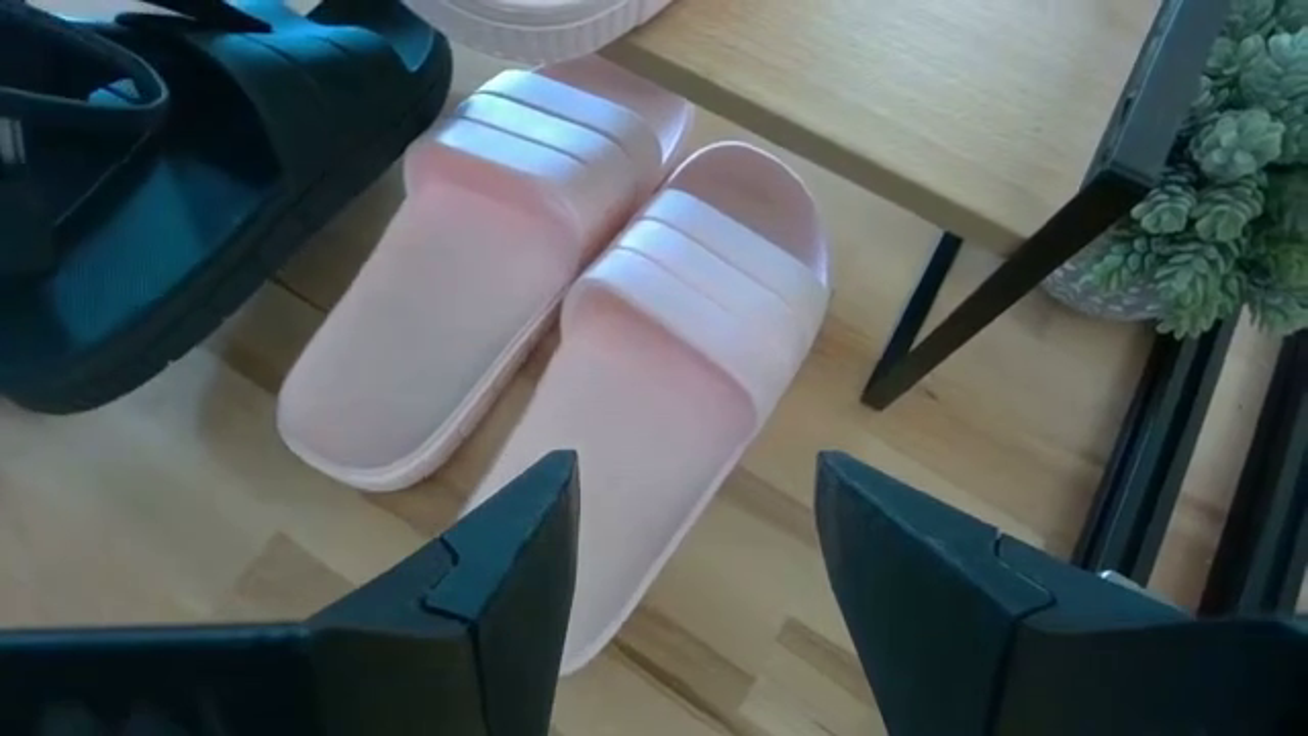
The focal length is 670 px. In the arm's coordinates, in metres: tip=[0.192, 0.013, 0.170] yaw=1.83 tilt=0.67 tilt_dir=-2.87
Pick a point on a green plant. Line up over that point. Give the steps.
Green plant: at (1206, 246)
Going straight down, the gripper lands at: (683, 540)
Gap right in the image ≈ 0.189 m
Gap up in the image ≈ 0.100 m
Image right, in the arm's axes = (cos(yaw), sin(yaw)) = (cos(1.83), sin(1.83)) = (-0.256, 0.967)
Image up, in the arm's axes = (-sin(yaw), cos(yaw)) = (-0.967, -0.256)
Move = gap right * image right + gap up * image up = 0.189 * (-0.256, 0.967) + 0.100 * (-0.967, -0.256) = (-0.145, 0.157) m
New position = tip + move = (0.192, 0.013) + (-0.145, 0.157) = (0.047, 0.170) m
Distance to move = sqrt((-0.145)^2 + 0.157^2) = 0.214 m
Lined up before the move (within 0.02 m)? 0.214 >= 0.02, so no
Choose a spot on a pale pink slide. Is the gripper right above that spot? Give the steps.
Pale pink slide: at (534, 31)
Going straight down, the gripper lands at: (683, 540)
Gap right in the image ≈ -0.041 m
Gap up in the image ≈ 0.118 m
Image right, in the arm's axes = (cos(yaw), sin(yaw)) = (cos(1.83), sin(1.83)) = (-0.256, 0.967)
Image up, in the arm's axes = (-sin(yaw), cos(yaw)) = (-0.967, -0.256)
Move = gap right * image right + gap up * image up = -0.041 * (-0.256, 0.967) + 0.118 * (-0.967, -0.256) = (-0.104, -0.070) m
New position = tip + move = (0.192, 0.013) + (-0.104, -0.070) = (0.088, -0.057) m
Distance to move = sqrt((-0.104)^2 + (-0.070)^2) = 0.125 m
Lined up (within 0.02 m)? 0.125 >= 0.02, so no
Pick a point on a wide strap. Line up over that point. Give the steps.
Wide strap: at (732, 297)
Going straight down, the gripper lands at: (683, 540)
Gap right in the image ≈ 0.019 m
Gap up in the image ≈ 0.092 m
Image right, in the arm's axes = (cos(yaw), sin(yaw)) = (cos(1.83), sin(1.83)) = (-0.256, 0.967)
Image up, in the arm's axes = (-sin(yaw), cos(yaw)) = (-0.967, -0.256)
Move = gap right * image right + gap up * image up = 0.019 * (-0.256, 0.967) + 0.092 * (-0.967, -0.256) = (-0.094, -0.005) m
New position = tip + move = (0.192, 0.013) + (-0.094, -0.005) = (0.098, 0.008) m
Distance to move = sqrt((-0.094)^2 + (-0.005)^2) = 0.094 m
Lined up before the move (within 0.02 m)? 0.094 >= 0.02, so no
